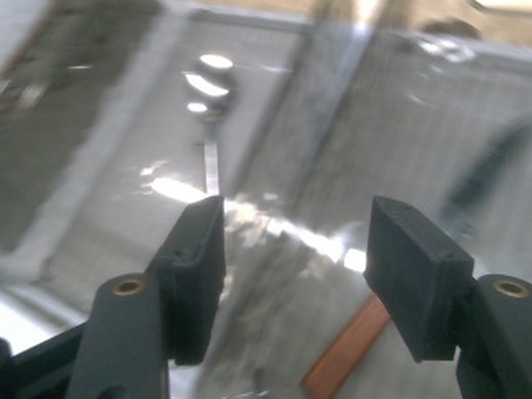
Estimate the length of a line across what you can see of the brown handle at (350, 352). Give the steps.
Physical size ≈ 1.6 cm
Edge pixels: (334, 340), (359, 359)
Size in the image = √((359 - 334)² + (359 - 340)²) = 31 px
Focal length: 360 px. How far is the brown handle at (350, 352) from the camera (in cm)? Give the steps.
Distance from the camera = focal length × physical size / size in the image = 360 × 1.6 / 31 = 18.6 cm
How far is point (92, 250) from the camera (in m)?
0.255
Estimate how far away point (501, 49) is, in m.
0.242
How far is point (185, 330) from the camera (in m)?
0.071
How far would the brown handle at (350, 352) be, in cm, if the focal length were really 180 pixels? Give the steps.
Distance from the camera = focal length × physical size / size in the image = 180 × 1.6 / 31 = 9.3 cm
